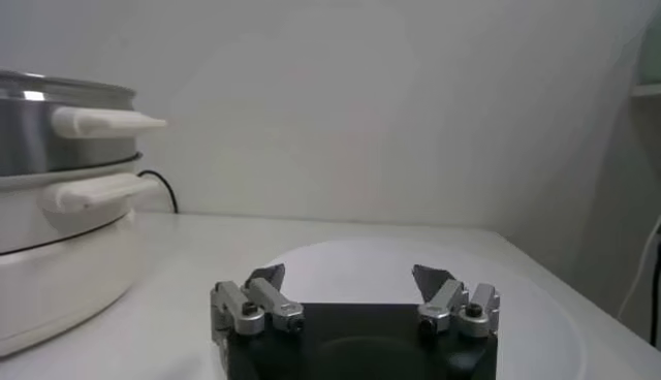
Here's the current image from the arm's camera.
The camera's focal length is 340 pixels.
What's the distance to the surface at column 2, row 245 from the camera position?
(a) 108 centimetres
(b) 25 centimetres
(c) 41 centimetres
(d) 66 centimetres
Answer: b
What's the range from the camera to the surface at column 69, row 31?
(a) 62 centimetres
(b) 112 centimetres
Answer: a
If I'm looking through this camera, how far away is the surface at column 358, row 266?
(a) 13 centimetres
(b) 46 centimetres
(c) 25 centimetres
(d) 7 centimetres
Answer: b
Say which is more distant from the camera: the surface at column 303, row 217 or the surface at column 90, row 308.
(a) the surface at column 303, row 217
(b) the surface at column 90, row 308
Answer: a
What is the depth value of the surface at column 192, row 59?
(a) 62 centimetres
(b) 99 centimetres
(c) 248 centimetres
(d) 156 centimetres
Answer: a
